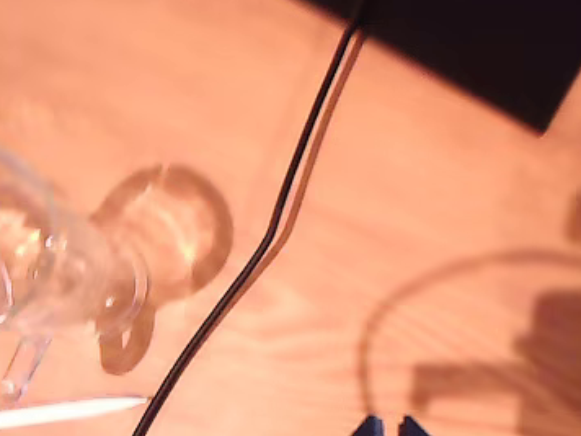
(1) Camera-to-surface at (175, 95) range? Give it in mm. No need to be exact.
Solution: Depth: 384 millimeters.
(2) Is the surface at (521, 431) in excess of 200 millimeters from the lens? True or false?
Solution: True
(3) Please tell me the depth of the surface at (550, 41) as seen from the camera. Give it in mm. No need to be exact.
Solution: About 367 millimeters from the camera.
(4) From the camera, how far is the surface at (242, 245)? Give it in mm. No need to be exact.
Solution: Somewhere near 363 millimeters.
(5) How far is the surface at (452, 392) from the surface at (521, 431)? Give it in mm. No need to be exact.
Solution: 36 millimeters or so.
